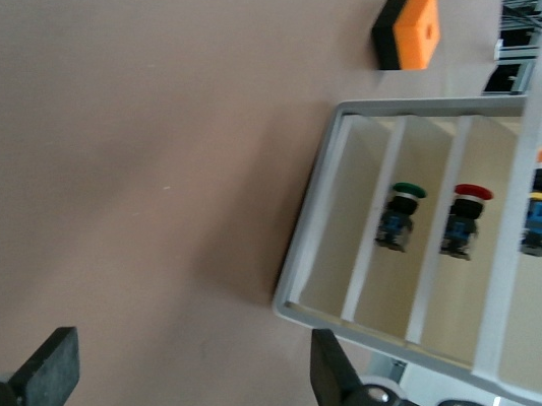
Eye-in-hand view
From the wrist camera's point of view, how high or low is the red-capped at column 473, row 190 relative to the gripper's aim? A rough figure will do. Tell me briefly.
Looks like 0.05 meters up.
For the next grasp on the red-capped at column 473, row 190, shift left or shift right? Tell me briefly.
Right, no doubt.
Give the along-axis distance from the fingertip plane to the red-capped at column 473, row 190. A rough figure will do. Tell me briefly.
About 0.26 meters along the axis.
